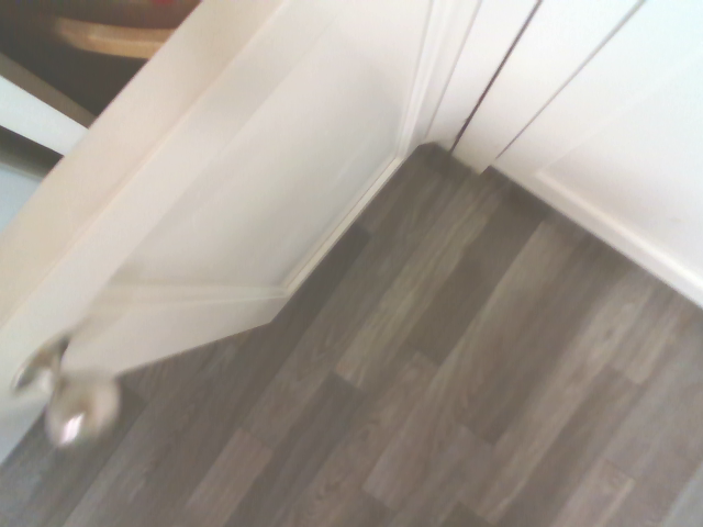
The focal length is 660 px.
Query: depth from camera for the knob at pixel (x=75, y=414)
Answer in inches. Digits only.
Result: 9.0
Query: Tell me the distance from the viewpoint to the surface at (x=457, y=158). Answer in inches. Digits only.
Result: 39.6
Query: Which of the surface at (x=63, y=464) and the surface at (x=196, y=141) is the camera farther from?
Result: surface at (x=63, y=464)
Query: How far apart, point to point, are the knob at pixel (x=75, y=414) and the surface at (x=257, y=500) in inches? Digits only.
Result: 32.4
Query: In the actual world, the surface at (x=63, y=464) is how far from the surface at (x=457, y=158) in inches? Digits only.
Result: 29.3
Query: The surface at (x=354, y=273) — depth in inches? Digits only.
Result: 39.5
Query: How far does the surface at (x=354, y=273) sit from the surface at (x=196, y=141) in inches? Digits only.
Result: 31.1
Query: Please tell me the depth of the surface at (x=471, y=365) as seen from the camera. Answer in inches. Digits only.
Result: 39.1
